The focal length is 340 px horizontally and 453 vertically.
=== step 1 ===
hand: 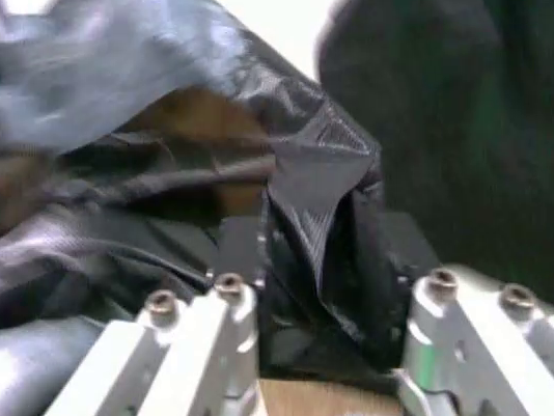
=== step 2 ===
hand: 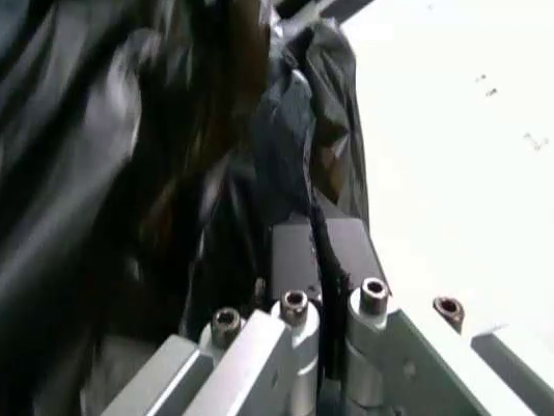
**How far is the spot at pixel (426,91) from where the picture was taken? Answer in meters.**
approximately 0.596 meters

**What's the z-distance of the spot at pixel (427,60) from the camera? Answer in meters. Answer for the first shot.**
approximately 0.356 meters

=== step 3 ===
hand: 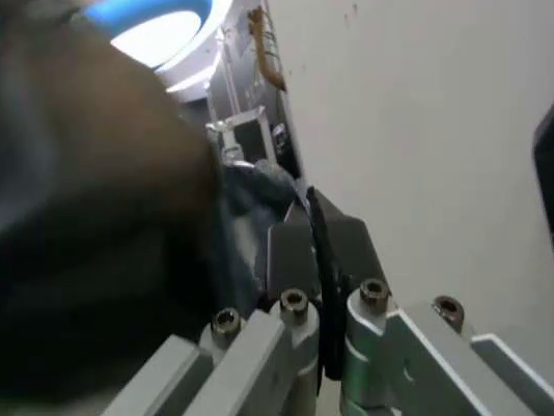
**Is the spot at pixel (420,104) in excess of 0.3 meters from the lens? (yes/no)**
yes

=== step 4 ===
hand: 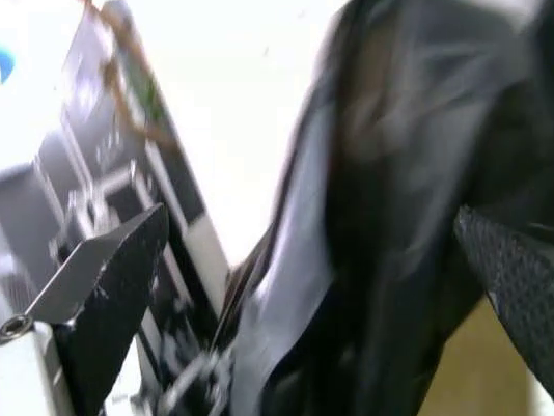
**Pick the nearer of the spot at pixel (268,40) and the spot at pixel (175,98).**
the spot at pixel (268,40)

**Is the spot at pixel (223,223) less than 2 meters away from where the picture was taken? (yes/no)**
yes

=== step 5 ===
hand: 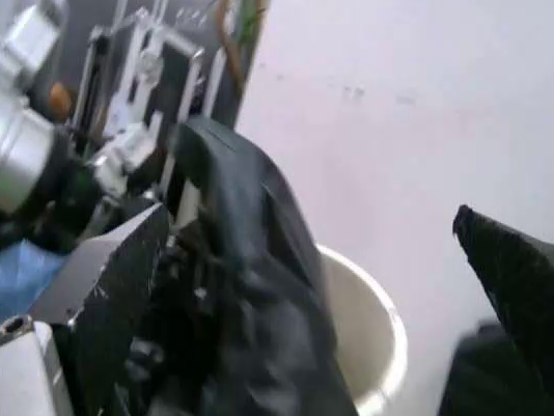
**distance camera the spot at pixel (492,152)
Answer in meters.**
approximately 0.466 meters

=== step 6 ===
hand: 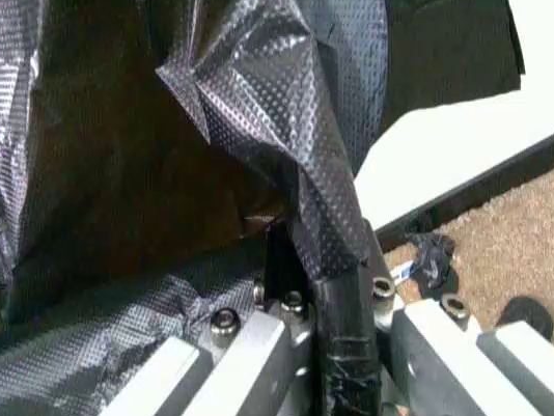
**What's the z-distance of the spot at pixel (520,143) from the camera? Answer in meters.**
approximately 0.513 meters

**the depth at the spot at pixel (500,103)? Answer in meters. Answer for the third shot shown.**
approximately 0.398 meters

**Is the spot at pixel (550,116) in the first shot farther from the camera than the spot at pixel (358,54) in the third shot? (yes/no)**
no

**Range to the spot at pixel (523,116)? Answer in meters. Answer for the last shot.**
approximately 0.485 meters

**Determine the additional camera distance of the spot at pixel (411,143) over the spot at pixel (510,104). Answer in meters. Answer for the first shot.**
approximately 0.056 meters

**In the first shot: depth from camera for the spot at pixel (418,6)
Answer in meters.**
approximately 0.345 meters

